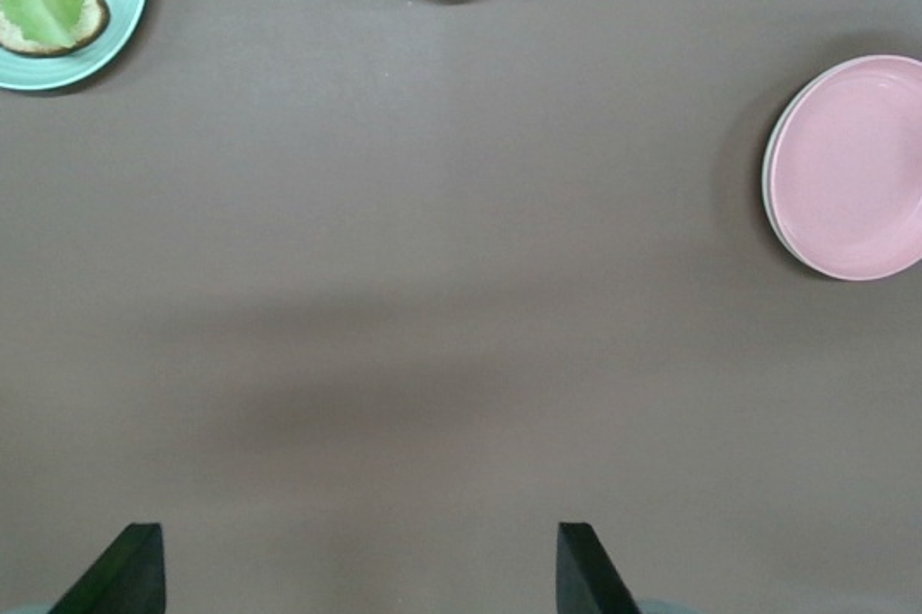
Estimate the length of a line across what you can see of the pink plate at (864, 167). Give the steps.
Real span ≈ 19.9 cm
Edges: (855, 59), (855, 281)
Span in the image = 281 - 59 = 222 px
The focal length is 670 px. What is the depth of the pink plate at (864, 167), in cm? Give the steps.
Depth = focal length · real span / span in the image = 670 · 19.9 / 222 = 60.1 cm
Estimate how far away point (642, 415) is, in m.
0.650
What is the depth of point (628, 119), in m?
0.590
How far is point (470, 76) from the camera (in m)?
0.572
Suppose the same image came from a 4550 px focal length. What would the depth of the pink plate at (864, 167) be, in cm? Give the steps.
Depth = focal length · real span / span in the image = 4550 · 19.9 / 222 = 407.9 cm
